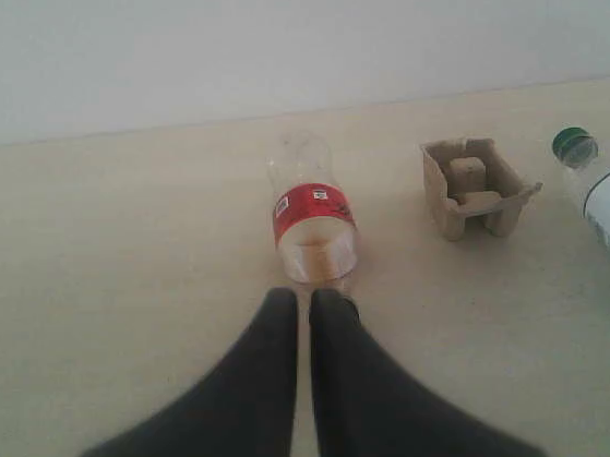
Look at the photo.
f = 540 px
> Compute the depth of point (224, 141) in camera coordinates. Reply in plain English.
The distance from the camera to point (224, 141) is 25.0 inches.
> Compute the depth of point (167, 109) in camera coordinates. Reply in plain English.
The distance from the camera to point (167, 109) is 26.8 inches.
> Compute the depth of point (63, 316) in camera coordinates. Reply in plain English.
The distance from the camera to point (63, 316) is 16.0 inches.
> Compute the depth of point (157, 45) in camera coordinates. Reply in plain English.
The distance from the camera to point (157, 45) is 24.7 inches.
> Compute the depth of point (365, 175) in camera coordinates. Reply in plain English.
The distance from the camera to point (365, 175) is 21.4 inches.
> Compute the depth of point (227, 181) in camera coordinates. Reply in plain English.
The distance from the camera to point (227, 181) is 21.8 inches.
